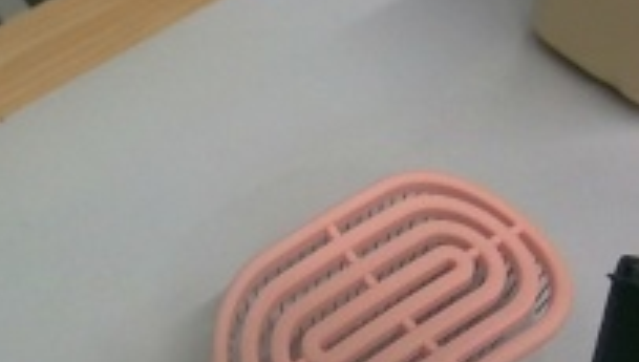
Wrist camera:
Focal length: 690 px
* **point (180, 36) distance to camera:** 14 inches
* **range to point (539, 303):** 9 inches
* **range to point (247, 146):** 12 inches
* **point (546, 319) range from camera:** 8 inches
